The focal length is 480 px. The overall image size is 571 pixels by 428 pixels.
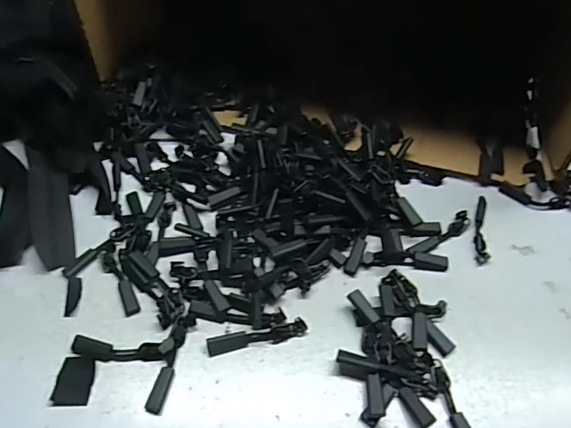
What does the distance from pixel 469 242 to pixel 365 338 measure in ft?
0.349

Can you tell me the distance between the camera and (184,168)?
36.5cm

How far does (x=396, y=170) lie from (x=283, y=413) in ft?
0.640

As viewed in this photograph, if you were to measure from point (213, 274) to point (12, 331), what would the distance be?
12.3 cm

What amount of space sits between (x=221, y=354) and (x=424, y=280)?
0.452 ft

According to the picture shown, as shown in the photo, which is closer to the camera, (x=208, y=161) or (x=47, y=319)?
(x=47, y=319)

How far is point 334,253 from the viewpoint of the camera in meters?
0.322

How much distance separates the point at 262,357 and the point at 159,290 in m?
0.077

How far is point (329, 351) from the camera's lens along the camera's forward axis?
283 millimetres

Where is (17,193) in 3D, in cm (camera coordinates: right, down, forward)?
(-18.2, -1.4, 32.7)

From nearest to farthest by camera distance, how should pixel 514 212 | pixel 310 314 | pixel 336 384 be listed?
pixel 336 384 < pixel 310 314 < pixel 514 212

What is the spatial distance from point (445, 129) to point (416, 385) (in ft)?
0.724

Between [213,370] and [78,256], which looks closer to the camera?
[213,370]

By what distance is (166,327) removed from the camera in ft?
0.942

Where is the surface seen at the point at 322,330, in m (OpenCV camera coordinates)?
(0.023, 0.070, 0.291)

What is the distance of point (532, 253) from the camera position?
33.0 centimetres

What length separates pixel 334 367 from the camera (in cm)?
27.6

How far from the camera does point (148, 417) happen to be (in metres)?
0.256

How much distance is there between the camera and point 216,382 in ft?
0.884

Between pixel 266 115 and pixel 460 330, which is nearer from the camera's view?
pixel 460 330

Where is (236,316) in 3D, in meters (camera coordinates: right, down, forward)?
(-0.030, 0.063, 0.294)

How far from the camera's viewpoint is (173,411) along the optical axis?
259 millimetres

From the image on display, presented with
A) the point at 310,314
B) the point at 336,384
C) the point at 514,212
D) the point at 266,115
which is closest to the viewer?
the point at 336,384
